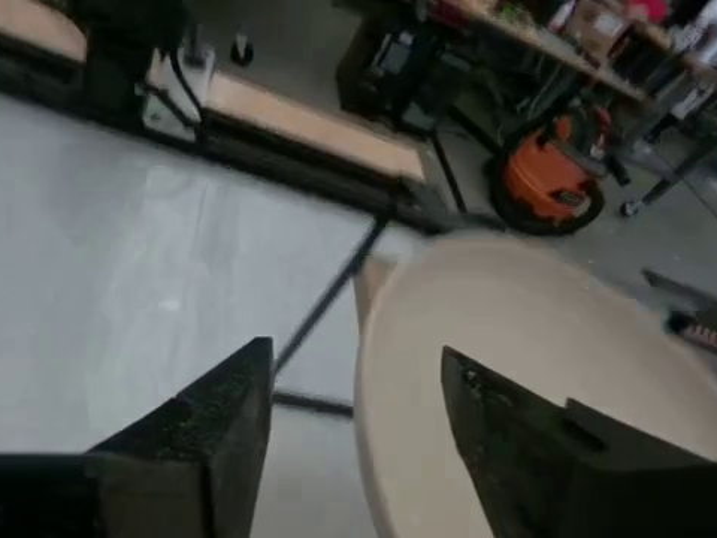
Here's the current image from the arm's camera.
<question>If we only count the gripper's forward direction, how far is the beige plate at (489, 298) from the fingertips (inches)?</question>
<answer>4.1 inches forward.</answer>
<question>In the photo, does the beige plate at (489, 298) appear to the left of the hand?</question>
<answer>Nope</answer>
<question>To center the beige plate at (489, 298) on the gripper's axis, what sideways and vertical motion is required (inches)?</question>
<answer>2.9 inches right / 1.3 inches down.</answer>
